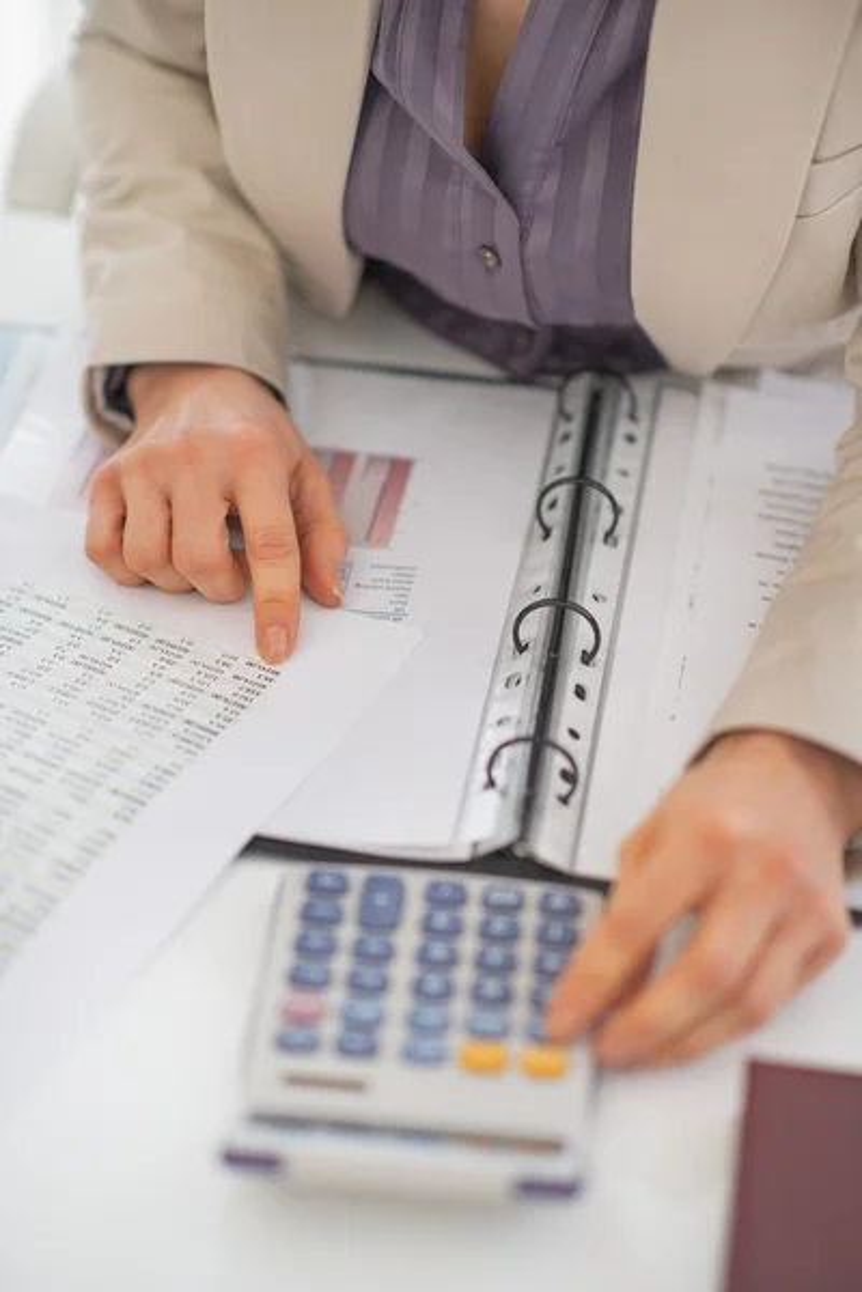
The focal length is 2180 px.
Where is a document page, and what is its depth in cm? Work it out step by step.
Position in the image: (423, 576)
Edges: (388, 847), (440, 382)
Apparent size = √((440 - 388)² + (847 - 382)²) = 468 px
Actual size ≈ 19.8 cm
Distance = focal length · actual size / apparent size = 2180 · 19.8 / 468 = 92.2 cm
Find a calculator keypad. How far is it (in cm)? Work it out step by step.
Position in the image: (425, 972)
Edges: (285, 972), (561, 972)
Apparent size = 561 - 285 = 276 px
Actual size ≈ 9.1 cm
Distance = focal length · actual size / apparent size = 2180 · 9.1 / 276 = 71.9 cm
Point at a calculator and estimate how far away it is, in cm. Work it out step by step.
Position in the image: (416, 1034)
Edges: (253, 1013), (593, 1064)
Apparent size = √((593 - 253)² + (1064 - 1013)²) = 344 px
Actual size ≈ 11.0 cm
Distance = focal length · actual size / apparent size = 2180 · 11.0 / 344 = 69.7 cm
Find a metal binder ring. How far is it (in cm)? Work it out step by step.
Position in the image: (548, 746)
Edges: (492, 754), (576, 774)
Apparent size = √((576 - 492)² + (774 - 754)²) = 86 px
Actual size ≈ 3.2 cm
Distance = focal length · actual size / apparent size = 2180 · 3.2 / 86 = 81.1 cm
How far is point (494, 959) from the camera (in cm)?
72.0
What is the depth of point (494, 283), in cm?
95.7
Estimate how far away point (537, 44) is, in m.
0.861
